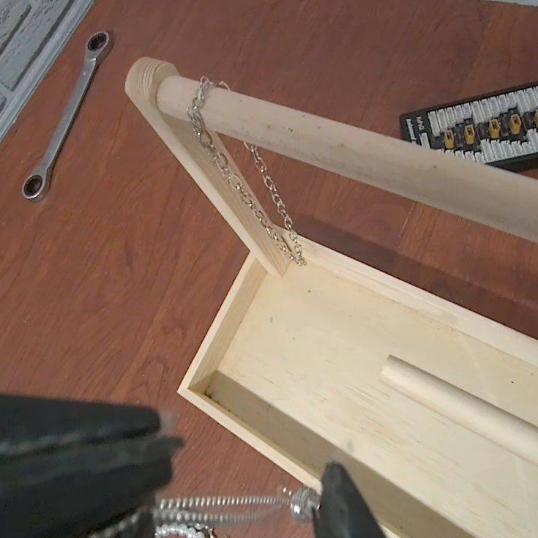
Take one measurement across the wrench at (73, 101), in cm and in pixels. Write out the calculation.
Real size ≈ 22.4 cm
Edge pixels: (29, 199), (105, 32)
Apparent size = √((105 - 29)² + (199 - 32)²) = 183 px
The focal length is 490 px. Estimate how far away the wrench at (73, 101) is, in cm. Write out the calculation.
Depth = focal length × real size / apparent size = 490 × 22.4 / 183 = 60.0 cm
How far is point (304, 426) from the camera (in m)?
0.378
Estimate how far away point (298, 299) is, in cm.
42.0
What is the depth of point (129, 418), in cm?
7.0
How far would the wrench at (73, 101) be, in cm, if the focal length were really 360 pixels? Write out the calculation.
Depth = focal length × real size / apparent size = 360 × 22.4 / 183 = 44.1 cm
